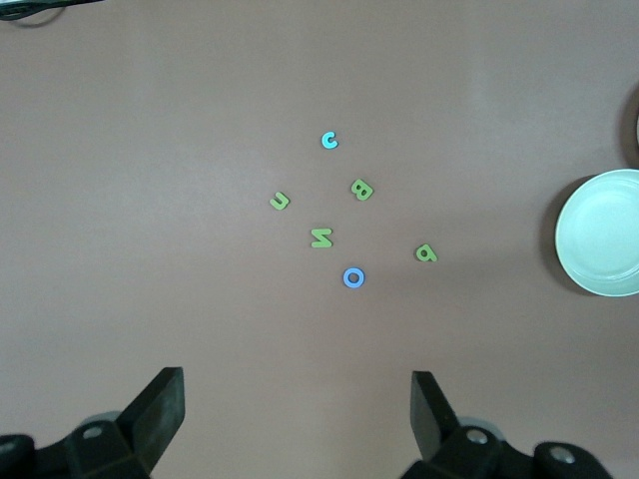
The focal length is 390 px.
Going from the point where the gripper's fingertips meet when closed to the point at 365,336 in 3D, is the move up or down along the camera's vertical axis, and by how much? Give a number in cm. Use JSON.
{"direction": "down", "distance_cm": 9.2}

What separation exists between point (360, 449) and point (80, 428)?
651 millimetres

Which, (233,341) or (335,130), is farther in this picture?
(233,341)

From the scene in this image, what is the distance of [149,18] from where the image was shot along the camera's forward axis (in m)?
0.59

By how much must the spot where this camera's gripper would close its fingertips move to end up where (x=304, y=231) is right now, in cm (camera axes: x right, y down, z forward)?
(-2.0, -8.3, 46.1)

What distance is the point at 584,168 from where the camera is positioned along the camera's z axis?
61.0 centimetres

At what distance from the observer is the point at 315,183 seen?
2.023 feet

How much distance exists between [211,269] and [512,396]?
0.55 metres

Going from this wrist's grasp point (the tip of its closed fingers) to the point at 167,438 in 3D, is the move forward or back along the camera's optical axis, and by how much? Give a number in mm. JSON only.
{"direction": "back", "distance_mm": 29}

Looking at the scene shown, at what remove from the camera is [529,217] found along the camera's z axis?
0.62 meters

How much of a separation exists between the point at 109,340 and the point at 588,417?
825 mm

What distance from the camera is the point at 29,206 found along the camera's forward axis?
62.5 cm

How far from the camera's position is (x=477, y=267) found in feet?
2.06

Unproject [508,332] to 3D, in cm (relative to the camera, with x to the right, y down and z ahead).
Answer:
(31.0, 14.8, 64.0)

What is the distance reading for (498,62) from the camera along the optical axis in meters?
0.59

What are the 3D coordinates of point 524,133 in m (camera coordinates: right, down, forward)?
(0.318, -0.174, 0.605)

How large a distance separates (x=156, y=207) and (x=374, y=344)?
42.3 cm

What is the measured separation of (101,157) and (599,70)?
794 mm

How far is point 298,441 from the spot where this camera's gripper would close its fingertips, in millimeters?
574

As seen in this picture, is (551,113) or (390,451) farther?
(390,451)

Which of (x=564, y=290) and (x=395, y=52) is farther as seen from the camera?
(x=564, y=290)

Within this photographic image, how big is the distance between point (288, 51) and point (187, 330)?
47.8 cm

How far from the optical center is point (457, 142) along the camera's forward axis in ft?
2.00

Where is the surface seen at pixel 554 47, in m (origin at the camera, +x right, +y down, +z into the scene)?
(0.357, -0.303, 0.590)

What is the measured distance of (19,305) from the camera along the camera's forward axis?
25.32 inches
